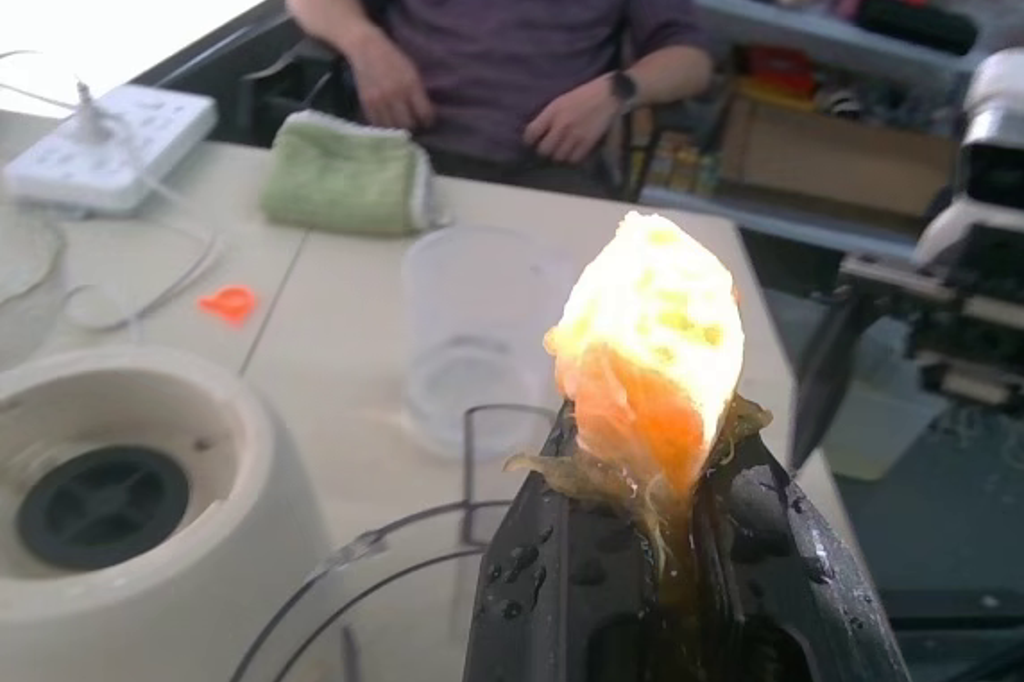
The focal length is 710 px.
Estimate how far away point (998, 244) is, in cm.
21.1
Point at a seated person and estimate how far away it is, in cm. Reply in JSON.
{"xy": [493, 20], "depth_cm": 93.6}
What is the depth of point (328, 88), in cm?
96.6
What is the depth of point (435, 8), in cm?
93.7
